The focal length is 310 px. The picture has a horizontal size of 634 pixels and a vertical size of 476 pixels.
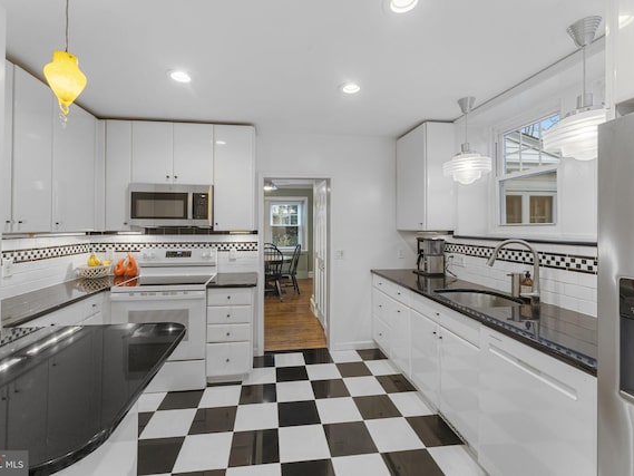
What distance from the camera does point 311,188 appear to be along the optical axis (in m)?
7.63

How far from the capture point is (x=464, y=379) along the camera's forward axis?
1.83 metres

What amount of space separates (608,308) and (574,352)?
1.21ft

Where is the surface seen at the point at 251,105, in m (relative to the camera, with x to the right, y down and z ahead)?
(-0.56, -1.12, 2.58)

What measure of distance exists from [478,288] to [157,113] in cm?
314

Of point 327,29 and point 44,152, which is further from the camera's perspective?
point 44,152

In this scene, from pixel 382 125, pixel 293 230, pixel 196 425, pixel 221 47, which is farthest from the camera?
pixel 293 230

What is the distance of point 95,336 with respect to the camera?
1.18 meters

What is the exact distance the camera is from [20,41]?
5.52 ft

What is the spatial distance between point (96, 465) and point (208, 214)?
2289 mm

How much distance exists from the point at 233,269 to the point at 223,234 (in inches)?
14.9

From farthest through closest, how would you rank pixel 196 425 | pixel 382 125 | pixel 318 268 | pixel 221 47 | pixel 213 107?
1. pixel 318 268
2. pixel 382 125
3. pixel 213 107
4. pixel 196 425
5. pixel 221 47

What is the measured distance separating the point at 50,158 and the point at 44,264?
88 cm

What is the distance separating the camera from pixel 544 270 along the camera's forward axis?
6.80 feet

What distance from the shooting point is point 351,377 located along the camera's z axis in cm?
278

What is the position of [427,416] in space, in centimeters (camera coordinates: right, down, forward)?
(78, 127, 221)

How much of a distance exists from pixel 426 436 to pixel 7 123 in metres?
3.22

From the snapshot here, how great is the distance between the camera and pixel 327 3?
1.43 meters

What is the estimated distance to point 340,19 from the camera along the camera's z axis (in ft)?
5.07

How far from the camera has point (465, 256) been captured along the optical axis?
294cm

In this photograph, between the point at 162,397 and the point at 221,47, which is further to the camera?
the point at 162,397

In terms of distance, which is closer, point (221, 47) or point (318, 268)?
point (221, 47)

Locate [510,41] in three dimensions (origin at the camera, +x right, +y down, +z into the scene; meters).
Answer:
(1.08, -1.10, 1.75)
